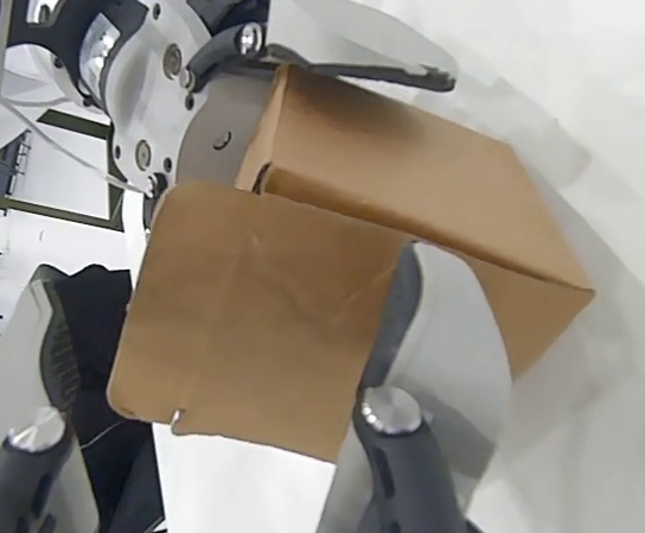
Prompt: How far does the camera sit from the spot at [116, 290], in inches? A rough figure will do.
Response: 29 in

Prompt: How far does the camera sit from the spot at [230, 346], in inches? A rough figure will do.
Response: 5 in

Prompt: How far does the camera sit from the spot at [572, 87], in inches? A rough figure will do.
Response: 7 in

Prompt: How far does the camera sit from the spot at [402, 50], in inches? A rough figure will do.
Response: 6 in

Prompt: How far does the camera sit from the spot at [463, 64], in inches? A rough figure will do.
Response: 9 in

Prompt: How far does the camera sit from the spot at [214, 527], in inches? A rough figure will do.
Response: 14 in

